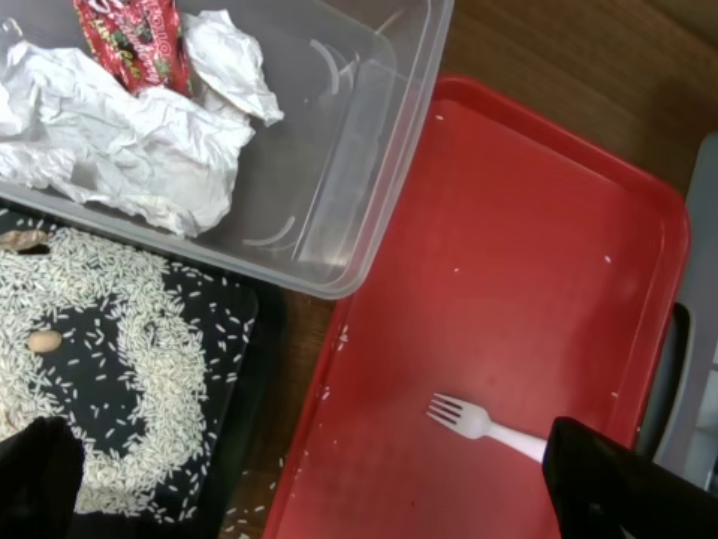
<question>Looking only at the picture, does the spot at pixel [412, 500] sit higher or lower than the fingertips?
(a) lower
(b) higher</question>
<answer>a</answer>
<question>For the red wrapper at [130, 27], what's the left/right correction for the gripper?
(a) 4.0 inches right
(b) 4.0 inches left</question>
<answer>b</answer>
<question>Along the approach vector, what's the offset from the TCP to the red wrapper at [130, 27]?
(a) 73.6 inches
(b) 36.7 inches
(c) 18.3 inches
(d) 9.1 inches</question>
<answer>d</answer>
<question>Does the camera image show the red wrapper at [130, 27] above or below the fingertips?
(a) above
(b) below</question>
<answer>a</answer>
